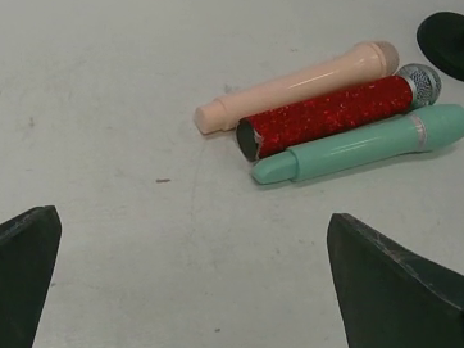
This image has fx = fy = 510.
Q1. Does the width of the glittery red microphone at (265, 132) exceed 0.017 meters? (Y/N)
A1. Y

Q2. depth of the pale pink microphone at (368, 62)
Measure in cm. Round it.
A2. 51 centimeters

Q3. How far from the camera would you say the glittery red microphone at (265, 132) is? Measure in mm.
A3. 438 millimeters

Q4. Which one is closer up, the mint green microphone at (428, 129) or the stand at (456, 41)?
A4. The mint green microphone

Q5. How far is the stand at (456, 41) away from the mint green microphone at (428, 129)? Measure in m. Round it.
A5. 0.19 meters

